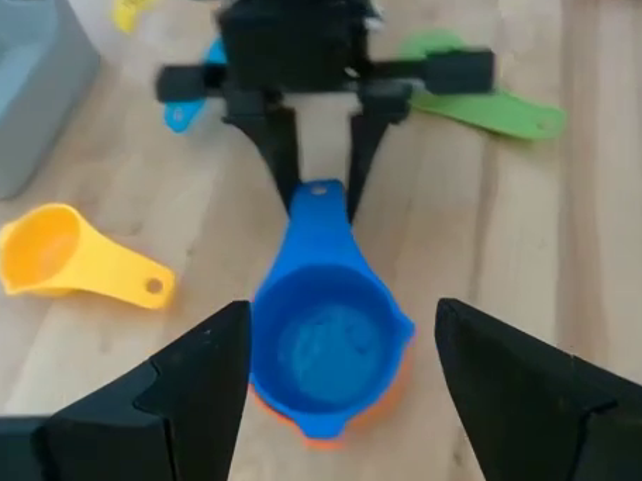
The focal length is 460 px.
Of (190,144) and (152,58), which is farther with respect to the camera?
(152,58)

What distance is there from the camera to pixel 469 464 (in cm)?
23.0

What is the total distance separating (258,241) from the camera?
1.021 feet

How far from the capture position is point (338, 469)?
24.0 cm

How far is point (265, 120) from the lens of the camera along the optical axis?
0.803ft

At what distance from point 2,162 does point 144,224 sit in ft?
0.426

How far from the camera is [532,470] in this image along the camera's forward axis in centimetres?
7.1

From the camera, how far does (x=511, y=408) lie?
0.076m

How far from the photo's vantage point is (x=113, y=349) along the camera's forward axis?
11.53 inches

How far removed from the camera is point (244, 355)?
93 mm

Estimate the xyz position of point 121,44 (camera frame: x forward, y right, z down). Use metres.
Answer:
(0.438, -0.195, -0.192)

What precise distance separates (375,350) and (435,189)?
12.3 centimetres

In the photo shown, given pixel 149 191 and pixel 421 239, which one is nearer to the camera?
pixel 421 239

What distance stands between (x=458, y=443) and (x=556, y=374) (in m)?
0.190

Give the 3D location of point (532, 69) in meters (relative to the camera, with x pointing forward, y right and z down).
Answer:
(0.337, 0.154, -0.124)

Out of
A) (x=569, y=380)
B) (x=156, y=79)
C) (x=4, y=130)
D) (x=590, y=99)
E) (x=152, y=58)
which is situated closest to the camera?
(x=569, y=380)

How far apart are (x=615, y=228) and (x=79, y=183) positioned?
15.13 inches

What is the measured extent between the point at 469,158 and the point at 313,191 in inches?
4.54

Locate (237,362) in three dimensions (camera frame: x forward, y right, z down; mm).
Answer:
(88, -16, 24)

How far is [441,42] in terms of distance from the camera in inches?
13.02

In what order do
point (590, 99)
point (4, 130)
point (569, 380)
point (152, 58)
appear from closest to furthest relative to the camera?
point (569, 380) < point (590, 99) < point (4, 130) < point (152, 58)

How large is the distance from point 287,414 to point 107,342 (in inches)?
6.21

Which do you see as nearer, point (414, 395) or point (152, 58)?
point (414, 395)
